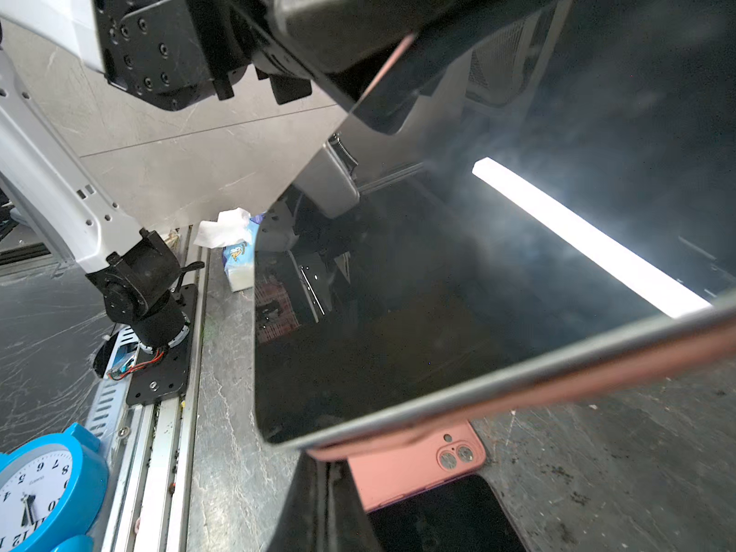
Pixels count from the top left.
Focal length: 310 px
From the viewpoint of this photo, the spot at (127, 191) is 22.1 in away.
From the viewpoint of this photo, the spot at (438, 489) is 11.4 in away.
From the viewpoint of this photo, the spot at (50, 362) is 15.2 in away.
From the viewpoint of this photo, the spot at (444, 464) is 12.0 in away.
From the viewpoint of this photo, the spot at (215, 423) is 13.1 in away.
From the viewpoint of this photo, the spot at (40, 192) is 9.6 in away.
